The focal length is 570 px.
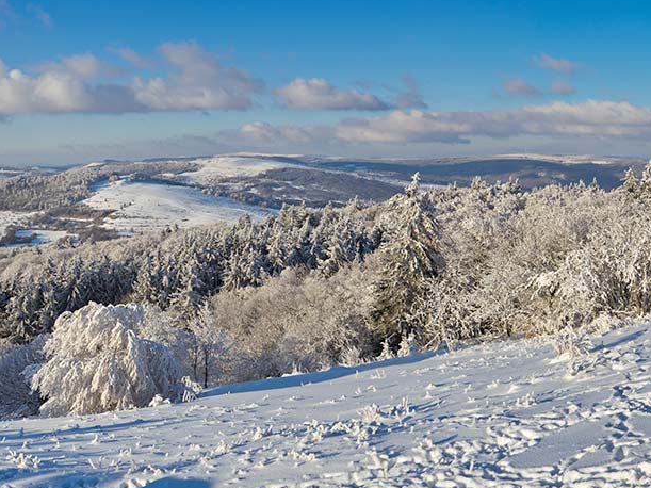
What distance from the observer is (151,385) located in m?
16.4

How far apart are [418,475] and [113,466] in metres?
3.72

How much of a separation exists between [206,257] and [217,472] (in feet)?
200

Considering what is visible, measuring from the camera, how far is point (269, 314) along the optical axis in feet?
136

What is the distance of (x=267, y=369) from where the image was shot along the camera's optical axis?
30.7 metres

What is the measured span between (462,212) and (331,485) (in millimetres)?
45471

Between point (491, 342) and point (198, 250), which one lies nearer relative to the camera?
point (491, 342)

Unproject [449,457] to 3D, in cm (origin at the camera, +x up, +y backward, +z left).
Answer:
(-239, -635, -138)

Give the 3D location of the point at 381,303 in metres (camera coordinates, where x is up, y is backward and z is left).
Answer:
(-2.78, -26.83, -2.66)

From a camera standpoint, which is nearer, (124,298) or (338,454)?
(338,454)

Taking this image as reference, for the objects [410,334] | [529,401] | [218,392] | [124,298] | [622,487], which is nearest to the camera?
[622,487]

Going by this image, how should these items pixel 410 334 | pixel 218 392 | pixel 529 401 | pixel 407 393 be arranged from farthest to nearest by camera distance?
pixel 410 334 > pixel 218 392 > pixel 407 393 > pixel 529 401

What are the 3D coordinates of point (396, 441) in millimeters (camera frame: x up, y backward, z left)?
(-2456, -7085, -889)

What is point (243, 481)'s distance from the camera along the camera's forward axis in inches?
254

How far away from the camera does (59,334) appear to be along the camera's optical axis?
17.5 meters

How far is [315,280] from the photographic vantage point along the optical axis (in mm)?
46179

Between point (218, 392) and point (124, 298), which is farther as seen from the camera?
point (124, 298)

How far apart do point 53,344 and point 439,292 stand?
1417 centimetres

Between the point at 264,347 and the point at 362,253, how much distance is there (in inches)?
943

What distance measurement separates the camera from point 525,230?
24.0 metres

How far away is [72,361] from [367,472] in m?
12.7

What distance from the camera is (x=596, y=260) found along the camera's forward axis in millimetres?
15971

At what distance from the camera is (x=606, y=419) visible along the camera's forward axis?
6731 millimetres
